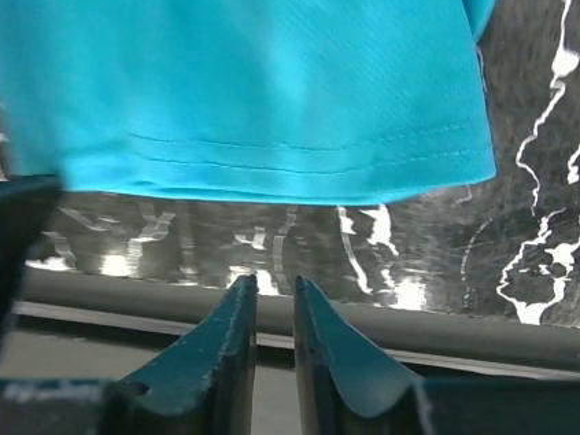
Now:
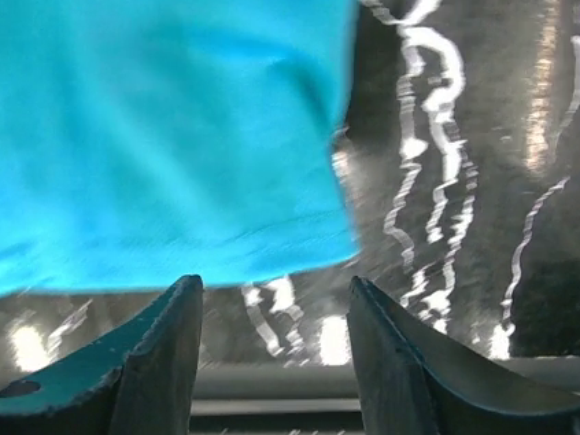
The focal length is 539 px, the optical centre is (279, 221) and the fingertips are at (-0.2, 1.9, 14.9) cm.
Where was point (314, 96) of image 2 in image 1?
out of view
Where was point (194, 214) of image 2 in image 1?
[304, 114]
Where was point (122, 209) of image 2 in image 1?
[224, 104]
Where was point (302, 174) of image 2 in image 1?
[439, 74]
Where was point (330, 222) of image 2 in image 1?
[465, 134]
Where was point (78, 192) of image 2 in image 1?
[179, 82]
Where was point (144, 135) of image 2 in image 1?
[256, 14]
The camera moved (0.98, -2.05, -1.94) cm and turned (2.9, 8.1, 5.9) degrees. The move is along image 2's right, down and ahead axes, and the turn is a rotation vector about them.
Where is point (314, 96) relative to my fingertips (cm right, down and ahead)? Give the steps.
Same point in image 1: out of view, so can't triangulate
Estimated depth ≈ 17.3 cm
Right of the camera = (x - centre x) × depth / focal length = (314 - 279) × 17.3 / 539 = 1.1 cm
Down from the camera = (y - centre y) × depth / focal length = (96 - 221) × 17.3 / 539 = -4.0 cm
From the fingertips = (right, down, depth) - fingertips = (1.1, -4.0, 17.3) - (-0.2, 1.9, 14.9) = (1.3, -5.9, 2.4) cm
Between the fingers? no
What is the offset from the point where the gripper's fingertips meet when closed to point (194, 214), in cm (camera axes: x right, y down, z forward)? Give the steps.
Same point in image 1: (304, 114)
Lens distortion: small
With the camera's turn undone = (304, 114) rotated by (-2.9, -8.1, -5.9) degrees = (218, 144)
Parallax in y = 144 - 214 = -70 px
Pixels from centre = 144 - 221 = -77 px
Depth = (focal length × move down - pixels from centre × move ahead) / parallax = (539 × (-2.05) - (-77) × (-1.94)) / (-70) = (-1104.95 - 149.38) / (-70) = -1254.33 / (-70) = 17.9 cm
Right of the camera = (x - centre x) × depth / focal length = (194 - 279) × 17.9 / 539 = -2.8 cm
Down from the camera = (y - centre y) × depth / focal length = (214 - 221) × 17.9 / 539 = -0.2 cm
From the fingertips = (right, down, depth) - fingertips = (-2.8, -0.2, 17.9) - (-0.2, 1.9, 14.9) = (-2.6, -2.1, 3.0) cm
Between the fingers? no
